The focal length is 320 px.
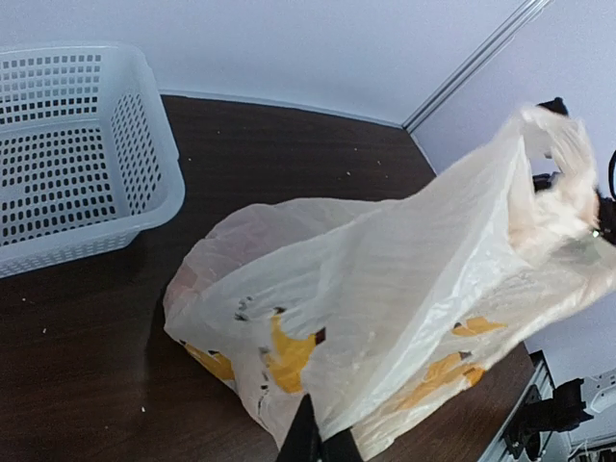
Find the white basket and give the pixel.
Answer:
(77, 144)

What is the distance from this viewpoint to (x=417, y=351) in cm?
8.0

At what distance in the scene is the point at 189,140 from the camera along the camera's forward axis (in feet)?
1.35

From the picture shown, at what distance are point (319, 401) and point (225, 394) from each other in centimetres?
23.9

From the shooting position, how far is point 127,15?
0.31 meters

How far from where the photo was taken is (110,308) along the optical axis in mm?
259

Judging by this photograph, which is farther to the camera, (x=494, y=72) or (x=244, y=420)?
(x=494, y=72)

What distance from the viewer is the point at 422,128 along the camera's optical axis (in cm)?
85.6

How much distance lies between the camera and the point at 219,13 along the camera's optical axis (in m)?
0.37

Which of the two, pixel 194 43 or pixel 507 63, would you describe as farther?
pixel 507 63

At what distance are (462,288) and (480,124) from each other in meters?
0.80

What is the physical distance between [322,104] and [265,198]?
13.27 inches

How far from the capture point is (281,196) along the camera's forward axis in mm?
448

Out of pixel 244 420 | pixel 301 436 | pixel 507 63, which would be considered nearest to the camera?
pixel 301 436

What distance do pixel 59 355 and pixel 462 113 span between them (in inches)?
36.67

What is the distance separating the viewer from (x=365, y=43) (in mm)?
539

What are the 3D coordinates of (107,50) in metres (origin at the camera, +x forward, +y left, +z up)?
(0.279, 0.244, 0.222)

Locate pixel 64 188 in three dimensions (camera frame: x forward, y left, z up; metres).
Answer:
(0.276, 0.273, 0.057)
